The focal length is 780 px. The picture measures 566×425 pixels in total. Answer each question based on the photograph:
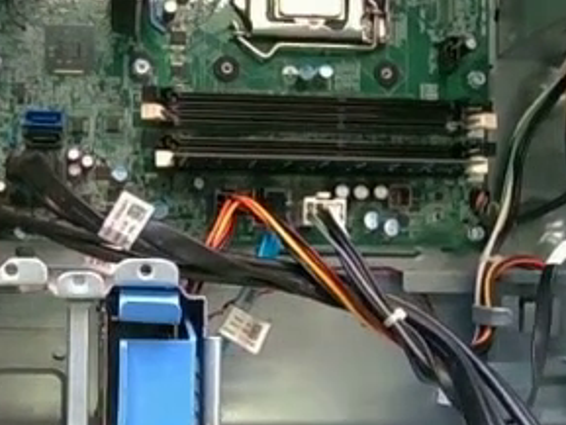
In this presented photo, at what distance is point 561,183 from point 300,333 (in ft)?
0.481

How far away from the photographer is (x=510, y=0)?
394 millimetres

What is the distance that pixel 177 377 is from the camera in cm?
20.6

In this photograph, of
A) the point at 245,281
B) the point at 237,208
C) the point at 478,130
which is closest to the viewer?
the point at 245,281

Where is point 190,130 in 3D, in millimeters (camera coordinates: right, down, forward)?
(-41, -36, 347)

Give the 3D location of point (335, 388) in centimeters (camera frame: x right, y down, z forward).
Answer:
(2.5, 8.6, 37.9)

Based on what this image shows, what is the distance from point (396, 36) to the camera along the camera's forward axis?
0.382 meters

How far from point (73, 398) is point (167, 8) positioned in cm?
20.2

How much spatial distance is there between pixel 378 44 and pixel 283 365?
0.517 feet

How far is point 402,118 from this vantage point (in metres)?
0.371

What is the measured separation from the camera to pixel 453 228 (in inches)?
15.04

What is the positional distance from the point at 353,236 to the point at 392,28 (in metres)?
0.099

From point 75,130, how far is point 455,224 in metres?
0.182

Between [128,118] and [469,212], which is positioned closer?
[128,118]

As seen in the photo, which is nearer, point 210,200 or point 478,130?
point 210,200

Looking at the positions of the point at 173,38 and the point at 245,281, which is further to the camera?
the point at 173,38

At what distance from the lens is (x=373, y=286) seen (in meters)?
0.312

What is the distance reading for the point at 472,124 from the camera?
0.370 meters

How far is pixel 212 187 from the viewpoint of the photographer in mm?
353

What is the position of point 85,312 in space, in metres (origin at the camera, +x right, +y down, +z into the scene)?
(-0.054, 0.027, 0.205)

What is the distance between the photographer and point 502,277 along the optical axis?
0.359 metres

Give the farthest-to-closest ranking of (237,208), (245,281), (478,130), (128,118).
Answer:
(478,130) > (128,118) > (237,208) > (245,281)

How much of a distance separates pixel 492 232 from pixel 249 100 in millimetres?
129
